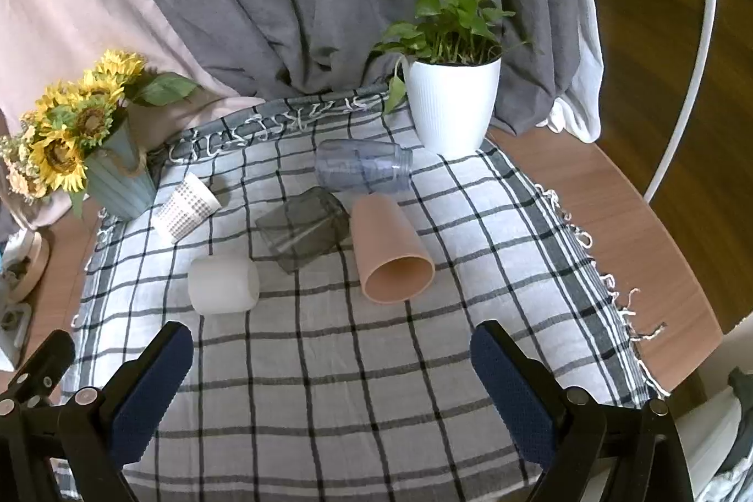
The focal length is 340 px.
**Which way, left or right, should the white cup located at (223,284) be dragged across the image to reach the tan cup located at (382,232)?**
Right.

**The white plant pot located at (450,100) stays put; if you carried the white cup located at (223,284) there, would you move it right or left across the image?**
Right.

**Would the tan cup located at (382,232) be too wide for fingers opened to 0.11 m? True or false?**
False.

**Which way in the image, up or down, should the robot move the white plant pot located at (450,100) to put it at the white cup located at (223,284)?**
Down.

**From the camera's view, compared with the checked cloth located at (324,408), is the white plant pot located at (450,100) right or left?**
Right.

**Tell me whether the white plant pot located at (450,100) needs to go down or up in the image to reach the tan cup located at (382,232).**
Down.

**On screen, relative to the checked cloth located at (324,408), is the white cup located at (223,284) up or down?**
Up.

